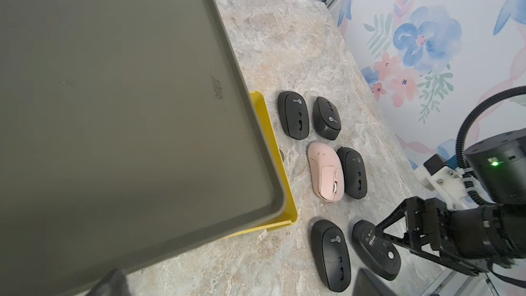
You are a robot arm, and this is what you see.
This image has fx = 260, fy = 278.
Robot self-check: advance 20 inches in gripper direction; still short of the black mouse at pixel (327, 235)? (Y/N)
N

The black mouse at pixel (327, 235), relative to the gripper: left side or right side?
right

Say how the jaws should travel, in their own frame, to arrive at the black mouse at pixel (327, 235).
right by 5.2 inches, then down by 9.3 inches, then forward by 9.2 inches

